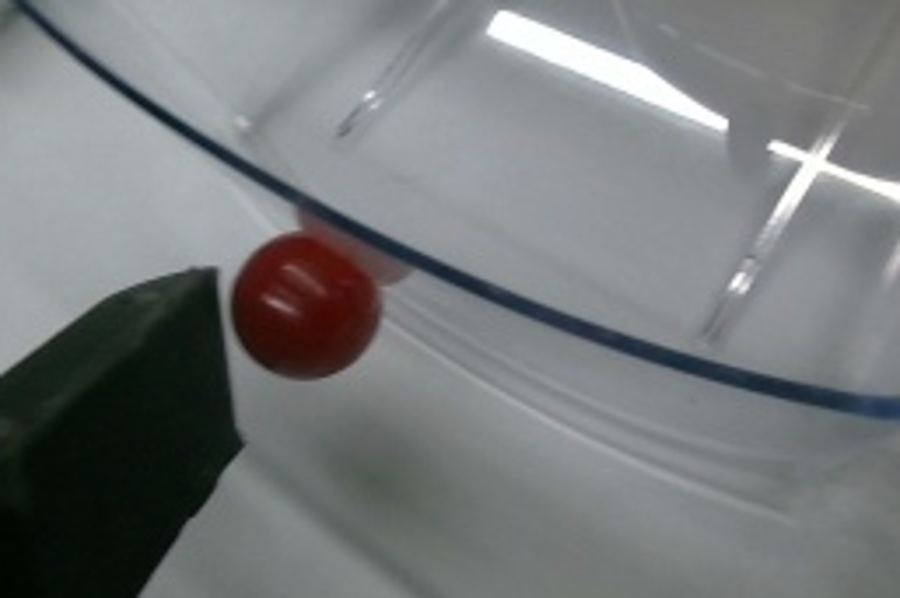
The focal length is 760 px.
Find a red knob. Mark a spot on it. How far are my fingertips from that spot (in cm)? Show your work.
Where the fingertips would meet: at (584, 292), depth ≈ 11.2 cm
Red knob: at (306, 305), depth ≈ 9.0 cm
Forward = object depth - fingertip depth = 9.0 - 11.2 = -2.2 cm
Right of the fingertips ≈ -3.5 cm
Down from the fingertips ≈ 0.0 cm
Distance = √(forward² + right² + down²) = √((-2.2)² + (-3.5)² + 0.0²) = 4.1 cm
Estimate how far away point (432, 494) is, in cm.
11.1
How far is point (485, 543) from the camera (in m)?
0.11
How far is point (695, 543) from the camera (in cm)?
10.4
